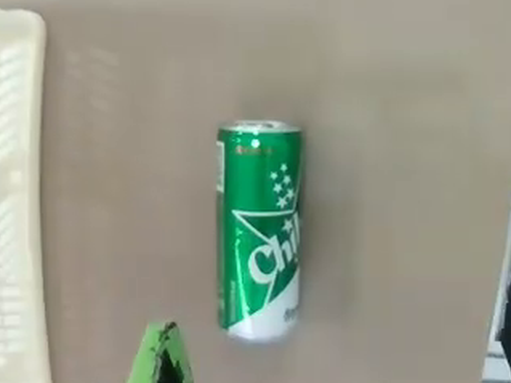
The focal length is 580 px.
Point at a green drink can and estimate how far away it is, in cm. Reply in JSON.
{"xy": [257, 153], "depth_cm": 32.9}
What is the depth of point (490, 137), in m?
0.363
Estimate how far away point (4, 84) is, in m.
0.335
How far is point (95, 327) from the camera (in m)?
0.413
